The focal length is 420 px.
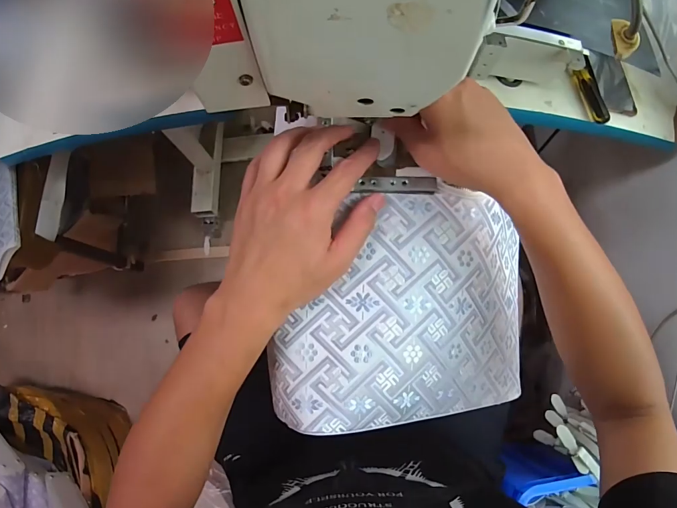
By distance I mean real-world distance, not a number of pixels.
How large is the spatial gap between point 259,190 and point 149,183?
2.777ft

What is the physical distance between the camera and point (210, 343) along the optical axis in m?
0.297

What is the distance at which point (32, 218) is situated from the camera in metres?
0.627

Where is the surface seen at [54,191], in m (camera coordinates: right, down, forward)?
(-0.567, -0.149, 0.687)

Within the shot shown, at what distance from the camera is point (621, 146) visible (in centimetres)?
69.0

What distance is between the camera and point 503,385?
408 millimetres

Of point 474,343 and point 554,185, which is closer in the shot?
point 554,185

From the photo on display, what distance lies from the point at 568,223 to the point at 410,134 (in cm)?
14.1

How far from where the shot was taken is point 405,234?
1.148ft

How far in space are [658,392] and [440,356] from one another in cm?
20.5

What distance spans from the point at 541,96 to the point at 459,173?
1.161 ft

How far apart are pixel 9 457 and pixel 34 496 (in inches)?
5.57

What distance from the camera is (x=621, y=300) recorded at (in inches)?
10.53

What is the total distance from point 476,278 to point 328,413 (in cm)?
18.0

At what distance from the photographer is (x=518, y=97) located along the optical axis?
512mm

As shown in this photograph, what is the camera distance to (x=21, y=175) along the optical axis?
61.5 centimetres

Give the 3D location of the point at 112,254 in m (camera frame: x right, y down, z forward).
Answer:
(-0.644, -0.020, 1.065)

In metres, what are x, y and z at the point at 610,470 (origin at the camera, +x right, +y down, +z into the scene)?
(0.221, 0.166, 0.248)

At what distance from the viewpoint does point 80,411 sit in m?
0.942
